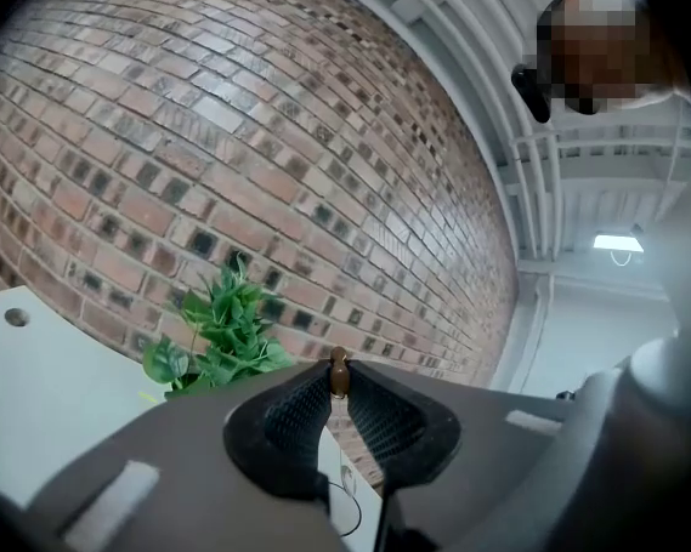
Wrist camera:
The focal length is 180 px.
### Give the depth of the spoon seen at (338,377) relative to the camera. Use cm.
about 9.9 centimetres

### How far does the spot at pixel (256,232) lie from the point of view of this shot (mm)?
about 340 millimetres

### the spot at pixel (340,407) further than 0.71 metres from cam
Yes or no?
no

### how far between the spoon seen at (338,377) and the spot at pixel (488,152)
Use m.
about 1.795 metres

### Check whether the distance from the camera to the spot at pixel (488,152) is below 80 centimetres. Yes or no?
no

